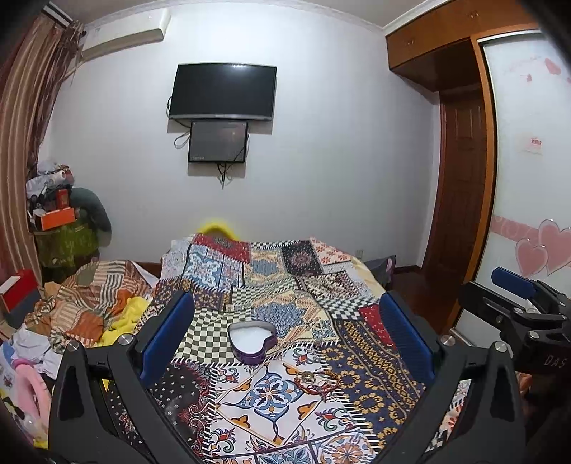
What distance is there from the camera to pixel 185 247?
0.757 metres

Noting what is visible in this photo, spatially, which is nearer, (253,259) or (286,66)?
(253,259)

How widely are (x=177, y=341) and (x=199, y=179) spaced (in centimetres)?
153.6

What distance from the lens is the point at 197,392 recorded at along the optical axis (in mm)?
269

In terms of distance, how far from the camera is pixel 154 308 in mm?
522

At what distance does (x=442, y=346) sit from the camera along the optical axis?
0.062 m

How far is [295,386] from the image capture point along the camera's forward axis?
0.928 ft

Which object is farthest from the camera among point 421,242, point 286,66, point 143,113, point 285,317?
point 421,242

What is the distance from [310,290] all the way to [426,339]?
60.3 centimetres

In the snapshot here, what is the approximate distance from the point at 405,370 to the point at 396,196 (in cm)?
187.0

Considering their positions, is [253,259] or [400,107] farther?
[400,107]

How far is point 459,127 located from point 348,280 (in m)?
1.971

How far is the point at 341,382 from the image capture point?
0.929ft

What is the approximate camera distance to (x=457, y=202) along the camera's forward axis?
1592 mm

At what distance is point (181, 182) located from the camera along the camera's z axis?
1427 mm

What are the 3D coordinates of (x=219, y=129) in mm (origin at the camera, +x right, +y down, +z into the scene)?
(-443, -689, 1323)

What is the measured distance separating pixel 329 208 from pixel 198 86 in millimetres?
1371

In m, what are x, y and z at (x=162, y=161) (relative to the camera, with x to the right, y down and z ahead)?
(-0.884, -0.501, 1.349)

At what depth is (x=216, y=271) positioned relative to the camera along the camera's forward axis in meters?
0.721

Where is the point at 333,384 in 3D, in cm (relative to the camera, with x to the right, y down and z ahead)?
(7.5, 23.9, 27.8)

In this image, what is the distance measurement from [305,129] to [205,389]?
163.9 centimetres

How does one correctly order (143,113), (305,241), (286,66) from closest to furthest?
(305,241) < (143,113) < (286,66)
